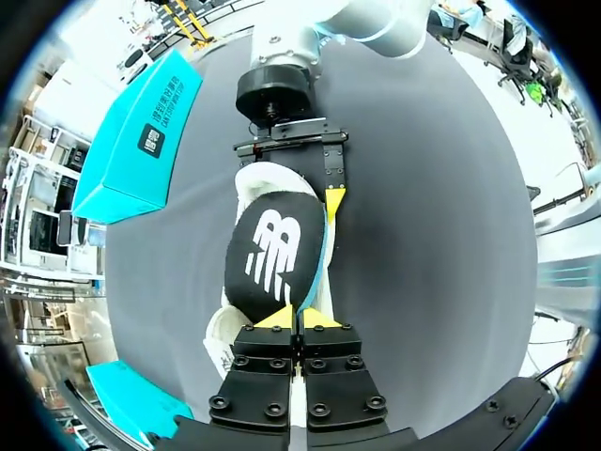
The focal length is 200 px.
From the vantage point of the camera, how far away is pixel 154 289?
28.1 centimetres

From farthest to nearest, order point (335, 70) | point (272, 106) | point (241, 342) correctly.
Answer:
point (335, 70) > point (272, 106) > point (241, 342)

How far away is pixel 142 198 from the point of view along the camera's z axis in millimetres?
250

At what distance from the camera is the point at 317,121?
0.617 feet

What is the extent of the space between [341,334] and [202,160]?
330 mm

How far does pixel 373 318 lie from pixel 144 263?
0.401m

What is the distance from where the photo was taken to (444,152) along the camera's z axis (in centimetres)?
21.0

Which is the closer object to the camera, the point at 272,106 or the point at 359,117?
the point at 272,106

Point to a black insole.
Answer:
(273,264)

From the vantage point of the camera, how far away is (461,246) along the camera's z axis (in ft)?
0.618

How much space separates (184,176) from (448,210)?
0.413 m

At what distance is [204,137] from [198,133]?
0.081 ft

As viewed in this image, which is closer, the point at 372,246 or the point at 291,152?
the point at 372,246

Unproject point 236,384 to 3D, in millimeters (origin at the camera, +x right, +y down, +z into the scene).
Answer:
(-23, 56, 54)

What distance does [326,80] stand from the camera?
272 mm

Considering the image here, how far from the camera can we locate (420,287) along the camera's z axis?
19.5 centimetres

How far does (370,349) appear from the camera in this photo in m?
0.195

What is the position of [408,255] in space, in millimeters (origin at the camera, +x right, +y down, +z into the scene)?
(127, 29, 205)
